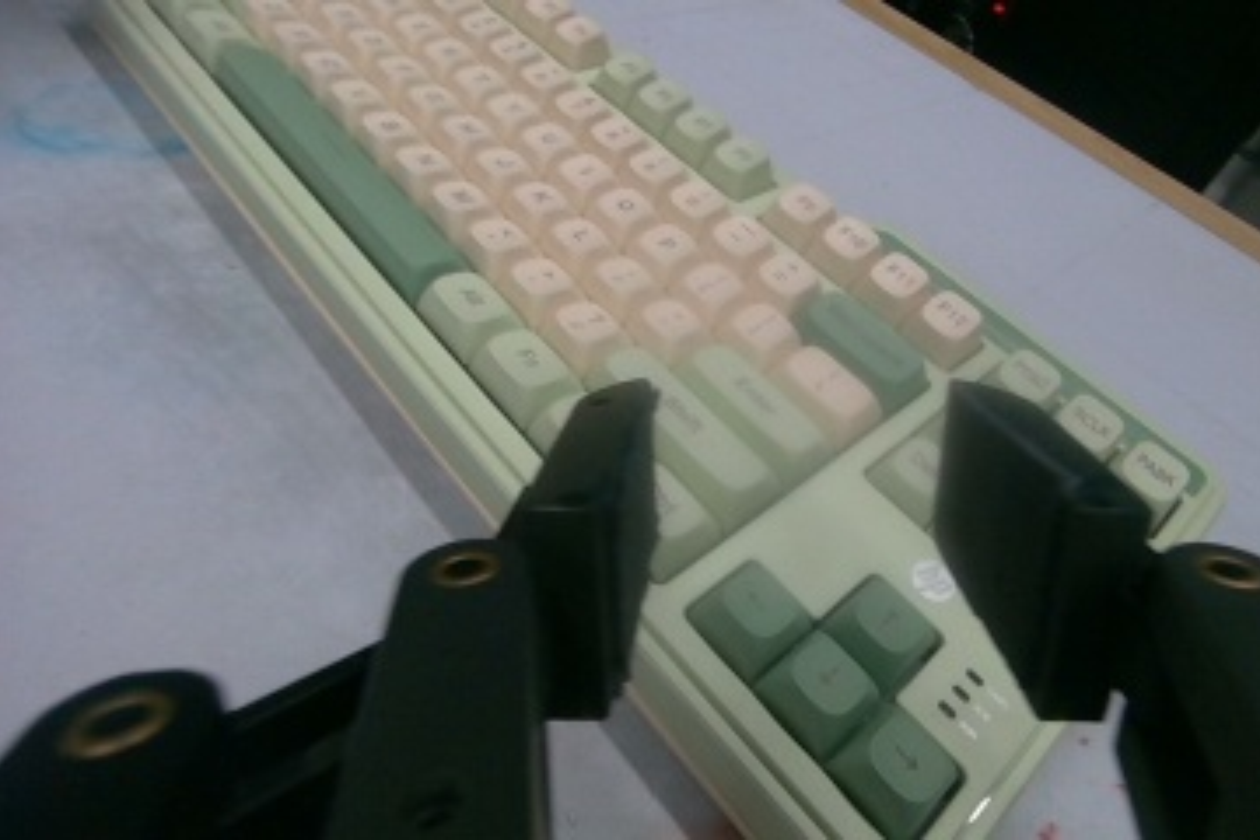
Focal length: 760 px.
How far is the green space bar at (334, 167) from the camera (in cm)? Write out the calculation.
True span ~ 1.5 cm
Opposite edges: (314, 186), (355, 149)
Apparent span = sqrt((355 - 314)**2 + (186 - 149)**2) = 55 px
Distance from the camera = focal length * true span / apparent span = 760 * 1.5 / 55 = 20.7 cm
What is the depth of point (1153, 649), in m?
0.07
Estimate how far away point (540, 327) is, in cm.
18.6
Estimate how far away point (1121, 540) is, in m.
0.07
